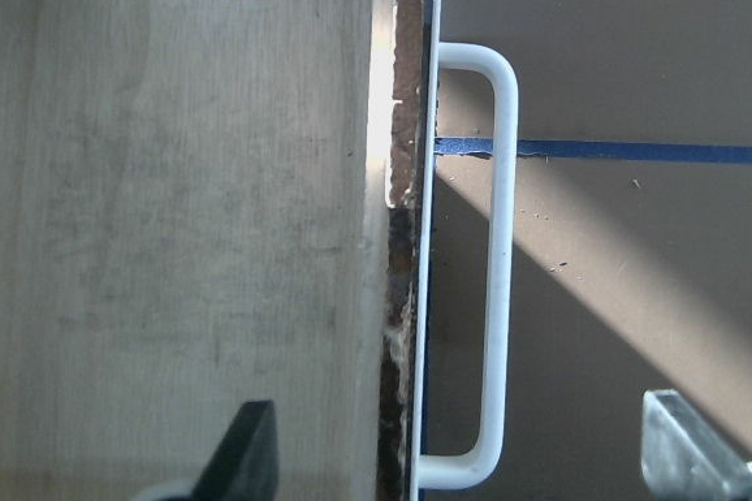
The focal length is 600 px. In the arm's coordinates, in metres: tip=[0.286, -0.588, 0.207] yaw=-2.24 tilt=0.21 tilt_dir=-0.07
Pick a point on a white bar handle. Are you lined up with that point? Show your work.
White bar handle: pixel (439, 471)
Going straight down, the gripper lands at: (475, 310)
Offset right in the image ≈ -0.011 m
Offset up in the image ≈ -0.041 m
Image right, in the arm's axes = (cos(yaw), sin(yaw)) = (cos(-2.24), sin(-2.24)) = (-0.620, -0.784)
Image up, in the arm's axes = (-sin(yaw), cos(yaw)) = (0.784, -0.620)
Move = offset right × image right + offset up × image up = -0.011 × (-0.620, -0.784) + (-0.041) × (0.784, -0.620) = (-0.025, 0.034) m
Goal = tip + move = (0.286, -0.588) + (-0.025, 0.034) = (0.261, -0.554) m
Length of the move = √((-0.025)² + 0.034²) = 0.042 m
Lined up (within 0.02 m)? 0.042 ≥ 0.02, so no
